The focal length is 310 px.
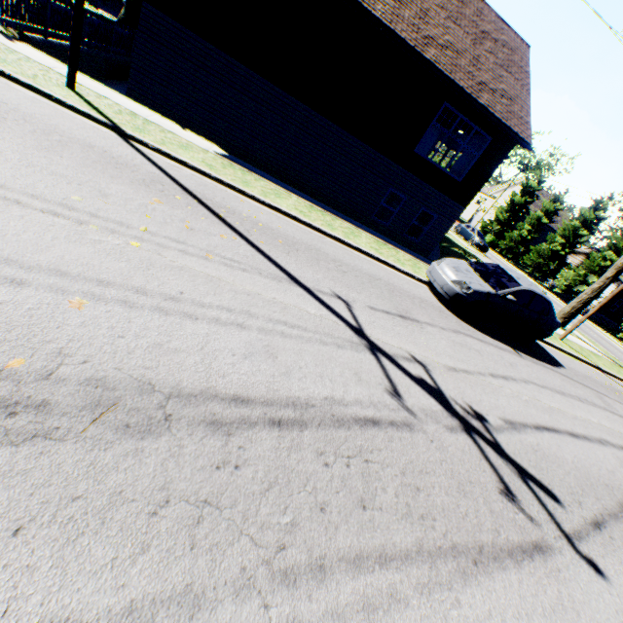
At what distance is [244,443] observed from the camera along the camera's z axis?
259 centimetres

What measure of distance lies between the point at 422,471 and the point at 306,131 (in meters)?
13.4

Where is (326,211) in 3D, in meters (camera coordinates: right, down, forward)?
(0.52, -3.44, 10.73)

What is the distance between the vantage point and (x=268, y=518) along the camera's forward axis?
223 cm

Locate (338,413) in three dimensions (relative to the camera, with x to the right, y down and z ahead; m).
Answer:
(0.29, 1.12, 3.42)

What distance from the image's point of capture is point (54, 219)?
3.60 metres

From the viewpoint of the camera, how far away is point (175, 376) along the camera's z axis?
2764 mm

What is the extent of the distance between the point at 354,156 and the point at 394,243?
15.0 feet

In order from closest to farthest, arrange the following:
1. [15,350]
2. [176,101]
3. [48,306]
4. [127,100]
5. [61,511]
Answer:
[61,511]
[15,350]
[48,306]
[127,100]
[176,101]

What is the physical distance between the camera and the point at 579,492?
4.71 meters

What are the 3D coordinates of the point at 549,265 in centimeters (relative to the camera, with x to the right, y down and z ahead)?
(2901, -564, 3797)

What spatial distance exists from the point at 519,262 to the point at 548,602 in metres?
57.0

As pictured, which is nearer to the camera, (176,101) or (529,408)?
(529,408)

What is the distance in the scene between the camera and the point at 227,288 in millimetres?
4246

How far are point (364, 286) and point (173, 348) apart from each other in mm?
4871

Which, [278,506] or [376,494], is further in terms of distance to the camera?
[376,494]

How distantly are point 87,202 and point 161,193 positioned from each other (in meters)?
1.57

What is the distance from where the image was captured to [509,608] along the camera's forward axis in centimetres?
262

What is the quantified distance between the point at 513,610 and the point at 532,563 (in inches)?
30.2

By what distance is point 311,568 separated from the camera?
2121 millimetres

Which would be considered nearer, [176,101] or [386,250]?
[386,250]

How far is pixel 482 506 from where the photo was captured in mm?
3432

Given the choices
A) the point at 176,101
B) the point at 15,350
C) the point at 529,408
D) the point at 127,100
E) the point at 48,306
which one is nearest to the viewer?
the point at 15,350
